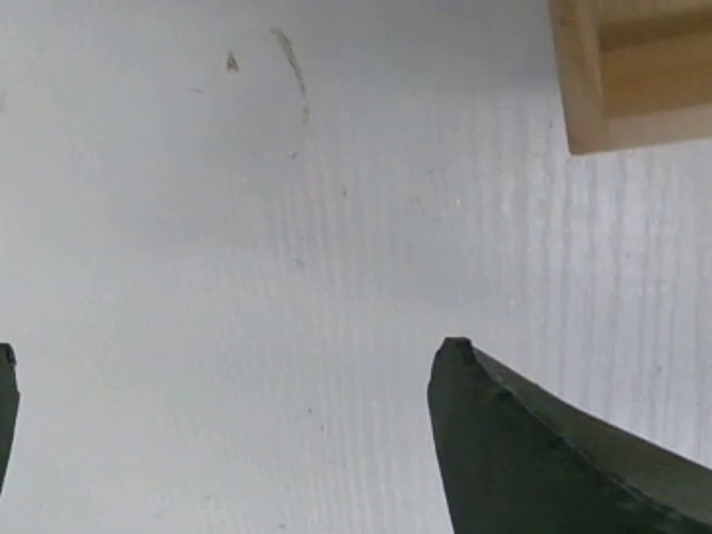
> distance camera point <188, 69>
22.4 centimeters
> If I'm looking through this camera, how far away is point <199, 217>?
24.5 centimeters
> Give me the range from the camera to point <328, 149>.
22.7 centimeters
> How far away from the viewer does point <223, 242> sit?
24.7 centimeters
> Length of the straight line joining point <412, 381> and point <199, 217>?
7.9 centimeters
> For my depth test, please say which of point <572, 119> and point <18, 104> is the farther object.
Point <18, 104>
